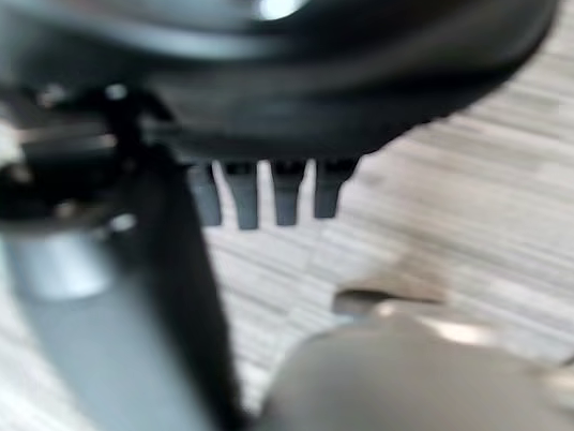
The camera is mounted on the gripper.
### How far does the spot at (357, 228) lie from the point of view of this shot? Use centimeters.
60.3 centimeters

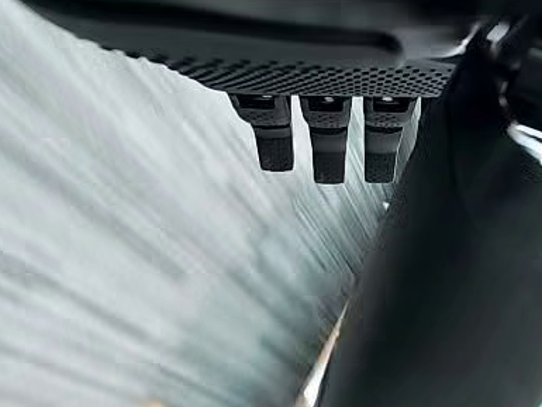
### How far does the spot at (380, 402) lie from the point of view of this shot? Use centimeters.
6.7 centimeters

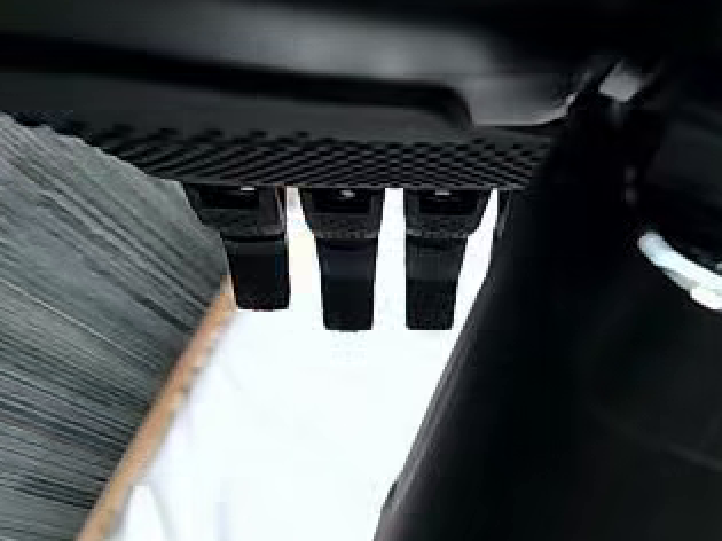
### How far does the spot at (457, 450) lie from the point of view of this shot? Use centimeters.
6.4 centimeters

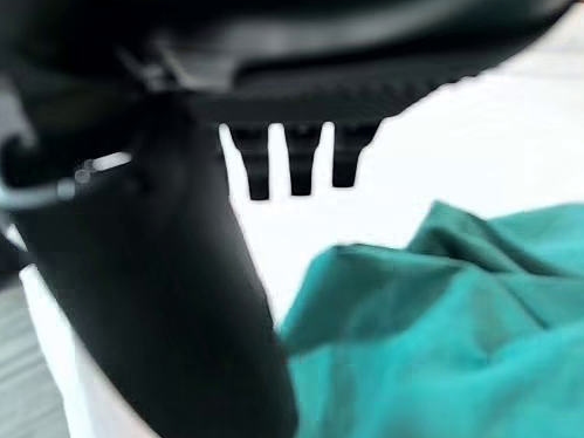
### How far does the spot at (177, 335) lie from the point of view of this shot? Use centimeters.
6.7 centimeters

